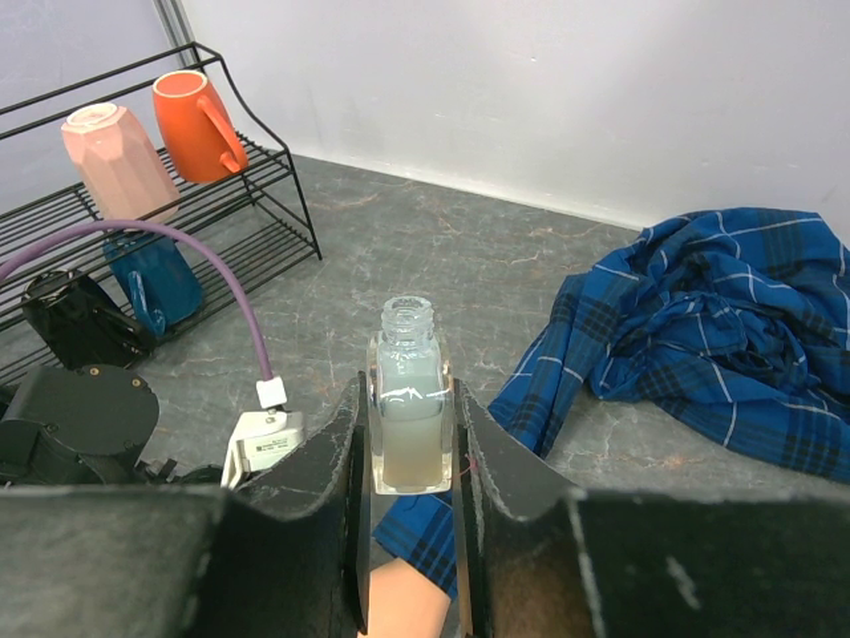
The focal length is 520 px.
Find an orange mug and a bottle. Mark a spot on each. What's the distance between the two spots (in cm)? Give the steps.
Orange mug: pixel (199, 136), depth: about 57.4 cm
Bottle: pixel (412, 392), depth: about 13.0 cm
Offset in the image plane: about 33.1 cm
Depth offset = 57.4 - 13.0 = 44.4 cm
Straight-line distance = sqrt(offset in the image plane^2 + depth offset^2) = sqrt(33.1^2 + 44.4^2) = 55.4 cm
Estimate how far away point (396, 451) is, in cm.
13.5
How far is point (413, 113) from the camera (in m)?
0.793
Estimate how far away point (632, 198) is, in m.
0.721
